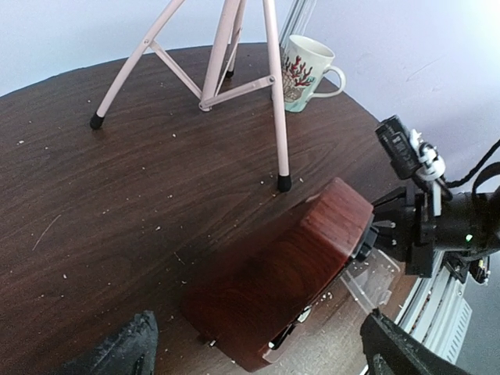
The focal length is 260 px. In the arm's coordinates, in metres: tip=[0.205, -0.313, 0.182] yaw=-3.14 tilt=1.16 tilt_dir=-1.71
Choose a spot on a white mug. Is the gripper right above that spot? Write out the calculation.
White mug: pixel (306, 58)
Where the gripper would land: (206, 357)
Gap right in the picture ≈ 0.094 m
Gap up in the picture ≈ 0.430 m
Picture right, in the arm's axes = (cos(yaw), sin(yaw)) = (cos(-3.14), sin(-3.14)) = (-1.000, -0.002)
Picture up, in the arm's axes = (-sin(yaw), cos(yaw)) = (0.002, -1.000)
Move = gap right × picture right + gap up × picture up = 0.094 × (-1.000, -0.002) + 0.430 × (0.002, -1.000) = (-0.093, -0.430) m
Goal = tip + move = (0.205, -0.313) + (-0.093, -0.430) = (0.112, -0.743) m
Length of the move = √((-0.093)² + (-0.430)²) = 0.440 m
Lined up (within 0.02 m)? 0.440 ≥ 0.02, so no
